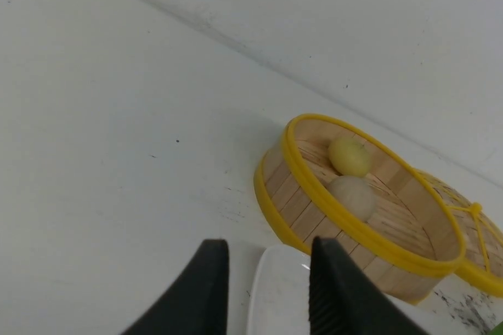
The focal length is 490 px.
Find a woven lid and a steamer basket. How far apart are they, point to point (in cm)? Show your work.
Woven lid: at (493, 271), depth ≈ 62.3 cm
Steamer basket: at (418, 226), depth ≈ 58.4 cm
Difference in the image plane ≈ 12.4 cm
Depth difference = 62.3 - 58.4 = 3.9 cm
Distance = √(difference in the image plane² + depth difference²) = √(12.4² + 3.9²) = 13.0 cm
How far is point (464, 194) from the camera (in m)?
0.858
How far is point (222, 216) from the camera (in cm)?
44.5
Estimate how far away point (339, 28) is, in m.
0.810
